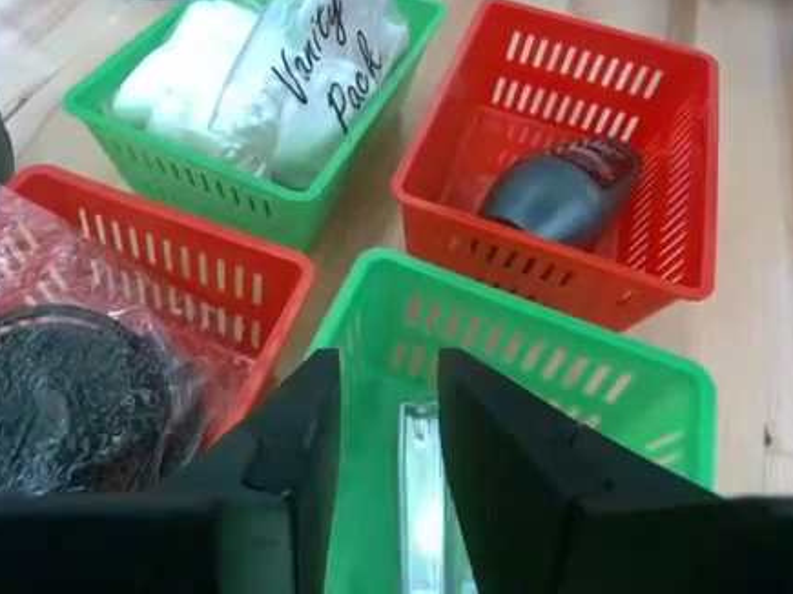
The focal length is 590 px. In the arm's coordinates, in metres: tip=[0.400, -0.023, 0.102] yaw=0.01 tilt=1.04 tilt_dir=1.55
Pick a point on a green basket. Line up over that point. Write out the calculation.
Green basket: pixel (175, 175)
Spot straight below the gripper: (358, 541)
Error right in the image ~ -0.076 m
Error up in the image ~ 0.127 m
Image right, in the arm's axes = (cos(yaw), sin(yaw)) = (cos(0.01), sin(0.01)) = (1.000, 0.010)
Image up, in the arm's axes = (-sin(yaw), cos(yaw)) = (-0.010, 1.000)
Move = error right * image right + error up * image up = -0.076 * (1.000, 0.010) + 0.127 * (-0.010, 1.000) = (-0.077, 0.126) m
New position = tip + move = (0.400, -0.023) + (-0.077, 0.126) = (0.323, 0.103) m
Distance to move = sqrt((-0.077)**2 + 0.126**2) = 0.148 m
Lined up before the move (within 0.02 m)? 0.148 >= 0.02, so no
